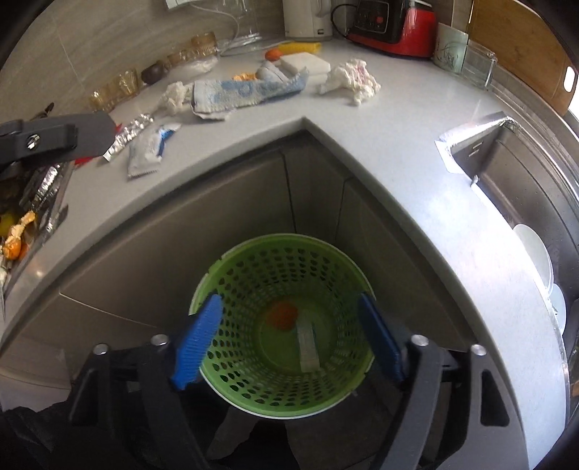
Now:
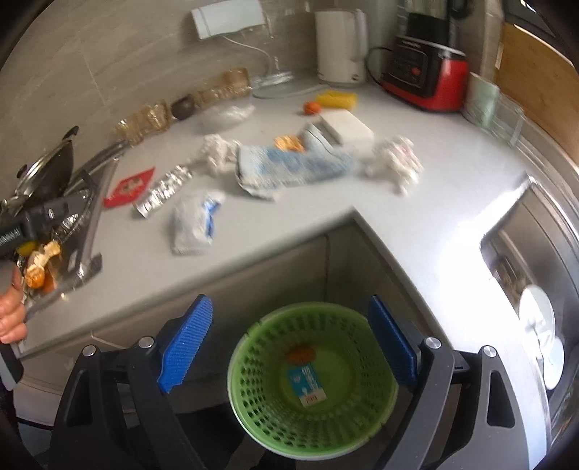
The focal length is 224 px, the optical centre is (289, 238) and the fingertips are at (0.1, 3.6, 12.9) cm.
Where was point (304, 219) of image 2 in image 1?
[252, 128]
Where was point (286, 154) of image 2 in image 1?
[239, 83]
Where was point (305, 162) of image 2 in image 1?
[257, 86]
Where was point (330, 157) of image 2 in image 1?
[283, 81]
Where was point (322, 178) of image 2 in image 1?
[273, 97]
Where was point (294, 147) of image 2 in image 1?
[248, 78]
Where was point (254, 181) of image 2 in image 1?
[208, 108]
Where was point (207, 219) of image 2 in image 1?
[159, 142]
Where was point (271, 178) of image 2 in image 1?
[224, 103]
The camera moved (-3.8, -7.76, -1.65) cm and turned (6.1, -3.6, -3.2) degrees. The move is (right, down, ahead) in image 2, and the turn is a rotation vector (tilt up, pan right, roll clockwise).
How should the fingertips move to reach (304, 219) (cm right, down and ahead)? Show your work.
In image 1: (252, 128)
Lens distortion: too large to triangulate
Depth by eye ≈ 25.8 cm
Right of the camera = (x - centre x) * depth / focal length = (304 - 289) * 25.8 / 224 = 1.7 cm
Down from the camera = (y - centre y) * depth / focal length = (219 - 238) * 25.8 / 224 = -2.2 cm
Offset = (right, down, depth) - fingertips = (1.7, -2.2, 25.8) - (0.1, 3.6, 12.9) = (1.6, -5.8, 12.9) cm
Between the fingers? no
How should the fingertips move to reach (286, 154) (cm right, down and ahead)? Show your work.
In image 1: (239, 83)
Lens distortion: too large to triangulate
Depth by eye ≈ 29.6 cm
Right of the camera ≈ -0.4 cm
Down from the camera ≈ -11.7 cm
Offset = (right, down, depth) - fingertips = (-0.4, -11.7, 29.6) - (0.1, 3.6, 12.9) = (-0.5, -15.3, 16.7) cm
Between the fingers? no
